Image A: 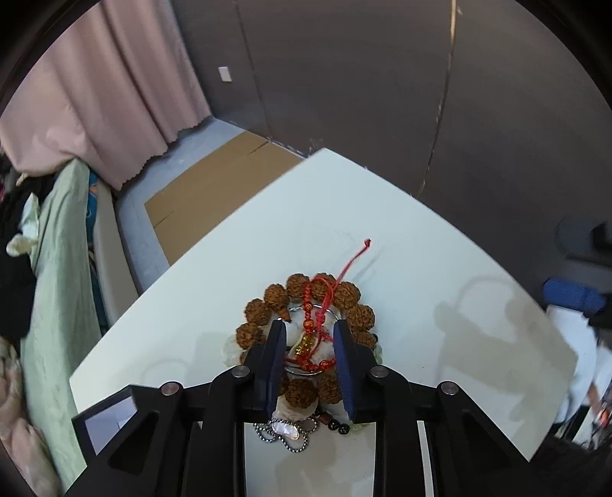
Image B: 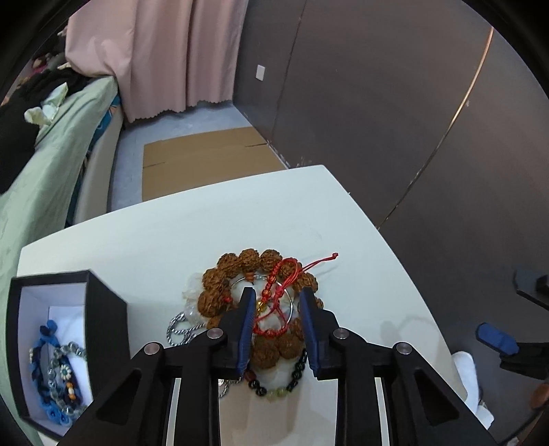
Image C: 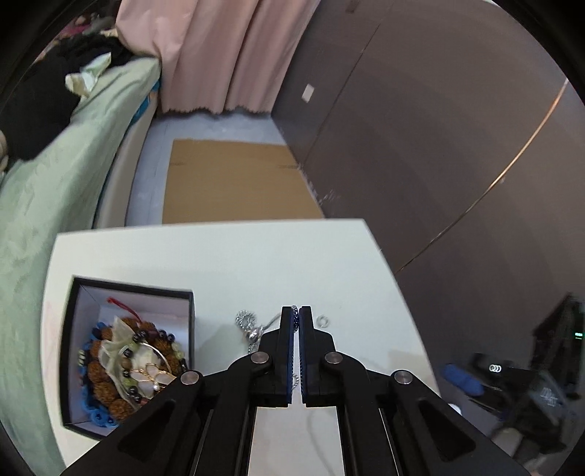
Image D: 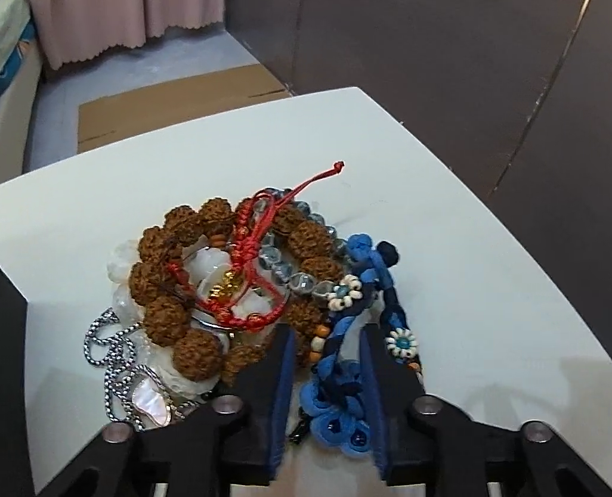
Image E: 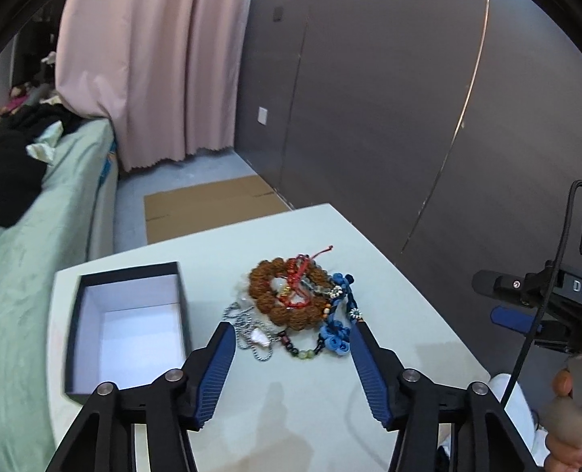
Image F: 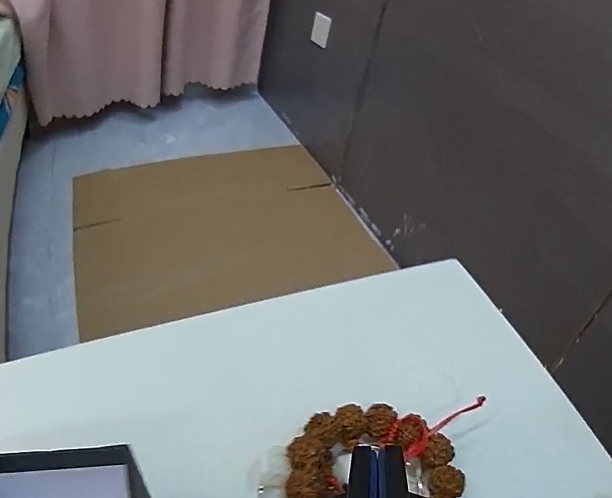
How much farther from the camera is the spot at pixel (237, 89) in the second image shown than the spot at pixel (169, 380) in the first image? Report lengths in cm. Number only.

105.1

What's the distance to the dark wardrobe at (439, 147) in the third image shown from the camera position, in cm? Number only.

47.0

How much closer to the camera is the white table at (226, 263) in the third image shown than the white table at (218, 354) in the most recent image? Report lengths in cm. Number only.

3.8

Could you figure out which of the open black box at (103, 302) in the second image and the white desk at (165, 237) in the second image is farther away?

white desk

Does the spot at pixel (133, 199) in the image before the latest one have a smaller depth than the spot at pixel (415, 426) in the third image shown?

no

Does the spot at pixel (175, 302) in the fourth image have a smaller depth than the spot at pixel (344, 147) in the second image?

yes

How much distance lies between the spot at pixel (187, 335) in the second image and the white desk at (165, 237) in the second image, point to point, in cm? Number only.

8.9

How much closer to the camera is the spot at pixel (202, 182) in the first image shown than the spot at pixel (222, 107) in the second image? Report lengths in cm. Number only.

36.3

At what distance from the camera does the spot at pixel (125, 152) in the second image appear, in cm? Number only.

86.9

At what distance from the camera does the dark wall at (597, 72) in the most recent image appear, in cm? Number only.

51.3

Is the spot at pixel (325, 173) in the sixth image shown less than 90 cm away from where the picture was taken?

no

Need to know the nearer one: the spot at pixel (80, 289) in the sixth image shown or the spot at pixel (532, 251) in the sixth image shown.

spot at pixel (532, 251) in the sixth image shown

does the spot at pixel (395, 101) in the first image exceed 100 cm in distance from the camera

no

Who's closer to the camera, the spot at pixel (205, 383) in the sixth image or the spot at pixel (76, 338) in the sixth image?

spot at pixel (205, 383) in the sixth image

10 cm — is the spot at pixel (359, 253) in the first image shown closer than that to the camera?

no

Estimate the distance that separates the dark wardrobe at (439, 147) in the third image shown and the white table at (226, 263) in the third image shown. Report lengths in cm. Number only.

61.0

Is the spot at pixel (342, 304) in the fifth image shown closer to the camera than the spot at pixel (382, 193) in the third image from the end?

no

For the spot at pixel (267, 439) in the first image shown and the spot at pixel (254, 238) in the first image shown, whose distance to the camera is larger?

spot at pixel (254, 238) in the first image shown

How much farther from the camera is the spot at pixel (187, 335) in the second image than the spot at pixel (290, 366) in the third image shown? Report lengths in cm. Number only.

5.2

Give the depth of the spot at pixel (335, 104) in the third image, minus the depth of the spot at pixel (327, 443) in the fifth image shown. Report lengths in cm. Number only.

67.9

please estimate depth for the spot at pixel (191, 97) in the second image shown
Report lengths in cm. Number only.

109.2

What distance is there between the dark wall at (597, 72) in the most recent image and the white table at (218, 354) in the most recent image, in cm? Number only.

58.6

